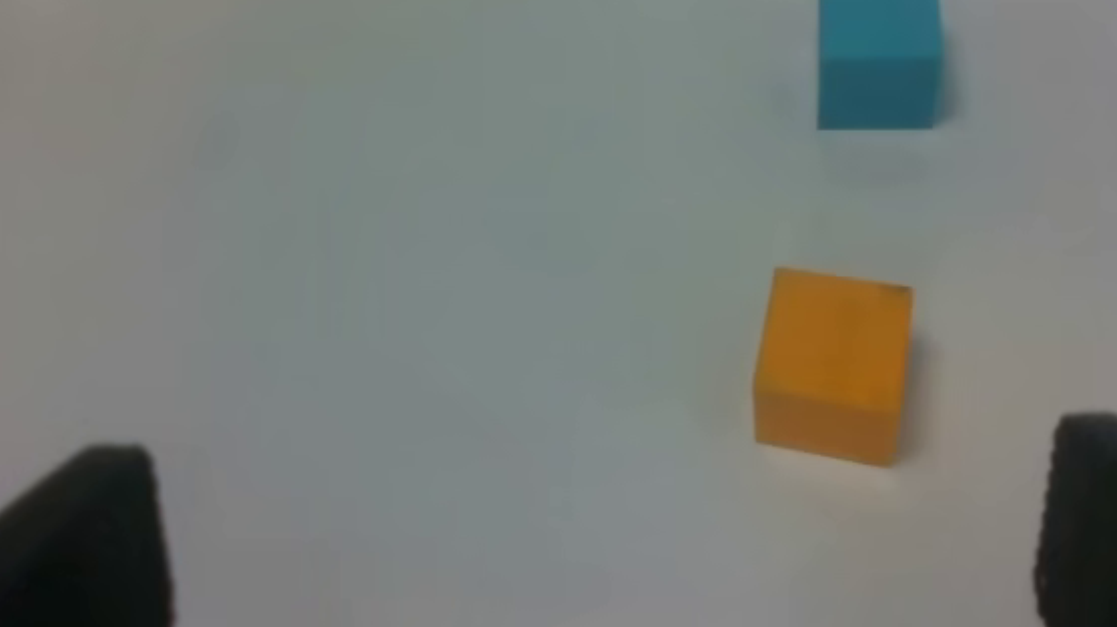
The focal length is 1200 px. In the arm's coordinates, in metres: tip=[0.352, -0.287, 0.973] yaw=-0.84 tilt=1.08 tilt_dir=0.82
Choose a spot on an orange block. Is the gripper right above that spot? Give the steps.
Orange block: pixel (831, 375)
Where the gripper would land: below the image
Offset right in the image: about 0.044 m
Offset up in the image: about 0.123 m
Image right, in the arm's axes = (cos(yaw), sin(yaw)) = (cos(-0.84), sin(-0.84)) = (0.667, -0.745)
Image up, in the arm's axes = (-sin(yaw), cos(yaw)) = (0.745, 0.667)
Move = offset right * image right + offset up * image up = 0.044 * (0.667, -0.745) + 0.123 * (0.745, 0.667) = (0.121, 0.049) m
Target = tip + move = (0.352, -0.287) + (0.121, 0.049) = (0.473, -0.238) m
Distance to move = sqrt(0.121^2 + 0.049^2) = 0.131 m
Lined up (within 0.02 m)? 0.131 >= 0.02, so no
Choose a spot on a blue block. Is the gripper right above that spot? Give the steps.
Blue block: pixel (879, 19)
Where the gripper would land: below the image
Offset right in the image: about 0.081 m
Offset up in the image: about 0.255 m
Image right, in the arm's axes = (cos(yaw), sin(yaw)) = (cos(-0.84), sin(-0.84)) = (0.667, -0.745)
Image up, in the arm's axes = (-sin(yaw), cos(yaw)) = (0.745, 0.667)
Move = offset right * image right + offset up * image up = 0.081 * (0.667, -0.745) + 0.255 * (0.745, 0.667) = (0.244, 0.110) m
Target = tip + move = (0.352, -0.287) + (0.244, 0.110) = (0.596, -0.177) m
Distance to move = sqrt(0.244^2 + 0.110^2) = 0.268 m
Lined up (within 0.02 m)? 0.268 >= 0.02, so no
